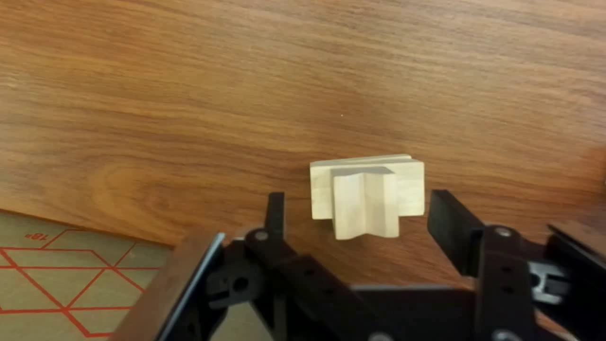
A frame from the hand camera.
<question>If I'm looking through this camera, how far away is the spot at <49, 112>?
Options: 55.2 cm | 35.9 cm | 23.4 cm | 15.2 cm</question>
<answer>23.4 cm</answer>
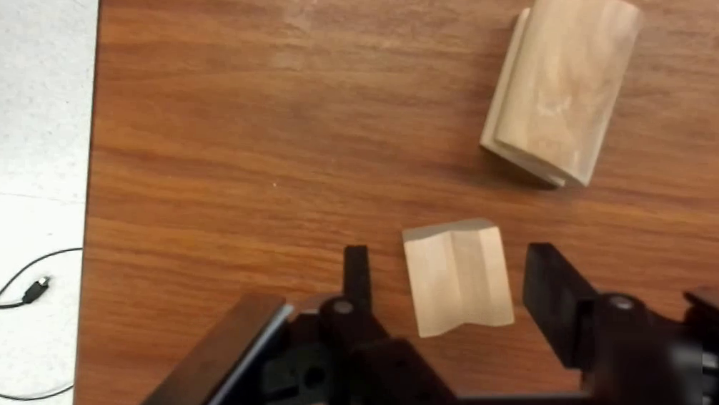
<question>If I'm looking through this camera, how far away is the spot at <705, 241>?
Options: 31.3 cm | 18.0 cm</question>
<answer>18.0 cm</answer>
